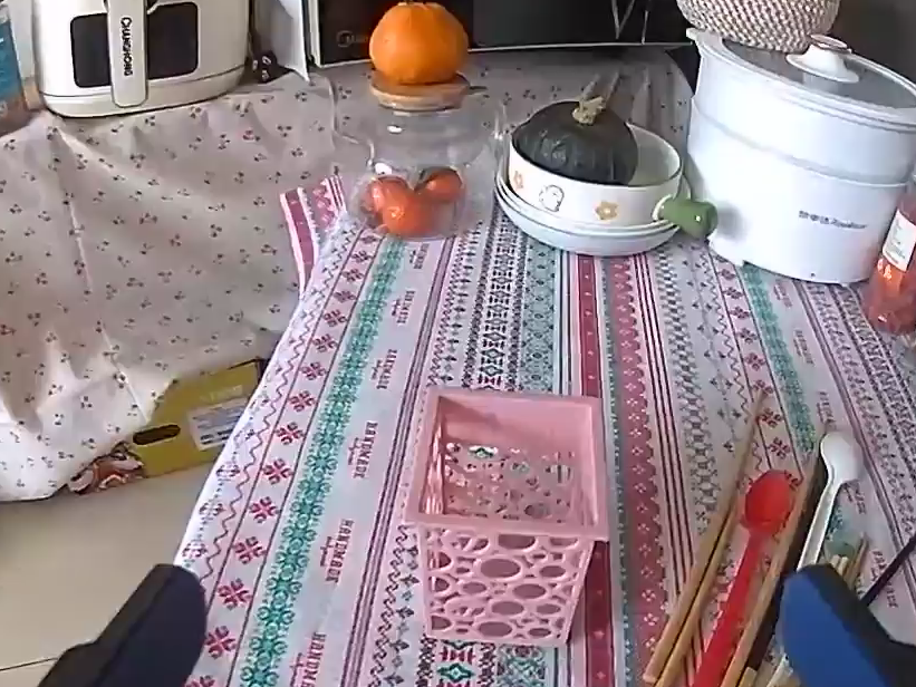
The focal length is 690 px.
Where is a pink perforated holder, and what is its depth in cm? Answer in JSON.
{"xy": [511, 473], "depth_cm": 32.1}
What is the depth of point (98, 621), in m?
0.603
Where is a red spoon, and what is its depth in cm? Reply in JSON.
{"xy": [772, 493], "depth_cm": 37.5}
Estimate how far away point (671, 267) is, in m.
0.563
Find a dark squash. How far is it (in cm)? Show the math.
Pixel: (586, 141)
Edges: (512, 141), (635, 141)
Size in pixels = 635 − 512 = 123 px
Actual size ≈ 10.2 cm
Distance from the camera = focal length × actual size ÷ size in pixels = 690 × 10.2 ÷ 123 = 57.2 cm
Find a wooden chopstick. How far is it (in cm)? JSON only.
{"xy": [697, 583], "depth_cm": 33.0}
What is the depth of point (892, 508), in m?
0.375
